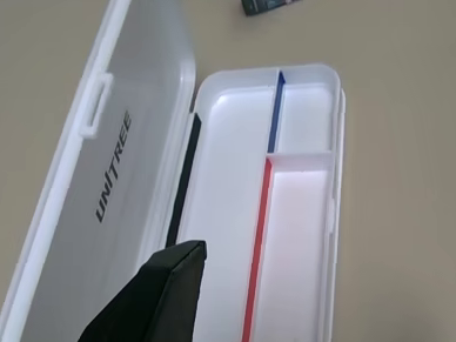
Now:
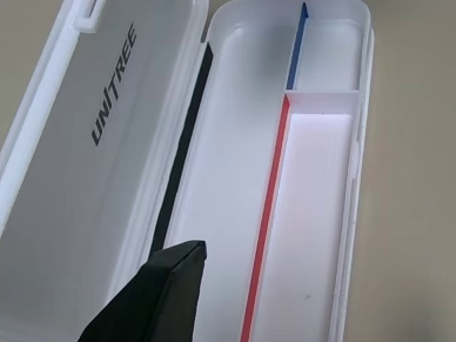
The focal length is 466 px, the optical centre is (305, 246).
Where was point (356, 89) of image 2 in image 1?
[331, 149]
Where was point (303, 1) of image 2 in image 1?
[280, 70]
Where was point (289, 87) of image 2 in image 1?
[270, 150]
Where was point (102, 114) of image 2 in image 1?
[104, 194]
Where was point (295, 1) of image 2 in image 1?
[272, 70]
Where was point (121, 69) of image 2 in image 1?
[119, 152]
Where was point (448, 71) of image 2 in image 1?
[412, 126]
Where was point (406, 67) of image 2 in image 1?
[374, 125]
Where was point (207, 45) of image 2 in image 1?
[195, 114]
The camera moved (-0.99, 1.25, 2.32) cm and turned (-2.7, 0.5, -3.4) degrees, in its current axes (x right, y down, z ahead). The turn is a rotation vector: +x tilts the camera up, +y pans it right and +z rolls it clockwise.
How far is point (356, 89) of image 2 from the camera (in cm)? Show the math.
In image 1: (331, 149)
Lens distortion: small
With the camera's turn undone = (331, 149) rotated by (2.7, -0.5, 3.4) degrees = (334, 128)
Parallax in y = 128 − 89 = 39 px
Pixels from centre = 128 − 246 = -118 px
Depth = (focal length × move down − pixels from centre × move ahead) / parallax = (466 × 1.25 − (-118) × 2.32) / 39 = (582.5 − (-273.76)) / 39 = 856.26 / 39 = 22.0 cm
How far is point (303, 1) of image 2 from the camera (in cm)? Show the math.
In image 1: (280, 70)
Lens distortion: small
With the camera's turn undone = (280, 70) rotated by (2.7, -0.5, 3.4) degrees = (287, 43)
Parallax in y = 43 − 1 = 42 px
Pixels from centre = 43 − 246 = -203 px
Depth = (focal length × move down − pixels from centre × move ahead) / parallax = (466 × 1.25 − (-203) × 2.32) / 42 = (582.5 − (-470.96)) / 42 = 1053.46 / 42 = 25.1 cm
